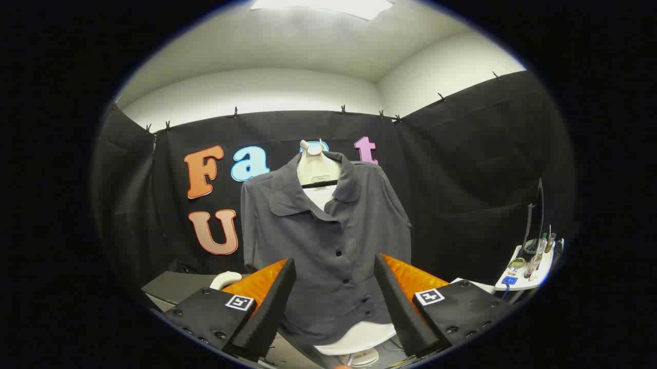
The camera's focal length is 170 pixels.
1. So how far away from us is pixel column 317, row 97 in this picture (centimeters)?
155.0 cm
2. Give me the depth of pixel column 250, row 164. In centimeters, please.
96.8 cm
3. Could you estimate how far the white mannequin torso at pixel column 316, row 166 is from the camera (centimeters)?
44.0 cm
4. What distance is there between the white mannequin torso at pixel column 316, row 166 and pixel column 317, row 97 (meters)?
1.558 m
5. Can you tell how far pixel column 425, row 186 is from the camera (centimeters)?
125.3 cm
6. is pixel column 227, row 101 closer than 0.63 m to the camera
no
